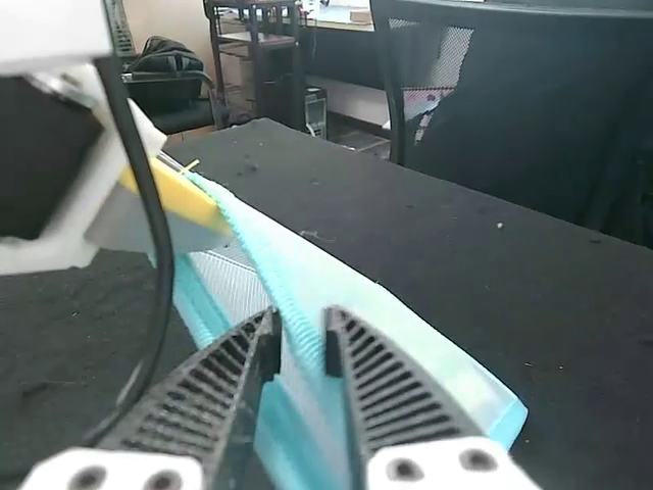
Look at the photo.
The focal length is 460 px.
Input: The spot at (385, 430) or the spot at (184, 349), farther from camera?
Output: the spot at (184, 349)
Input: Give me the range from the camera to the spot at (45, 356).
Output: 322 mm
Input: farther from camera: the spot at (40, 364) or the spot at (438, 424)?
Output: the spot at (40, 364)
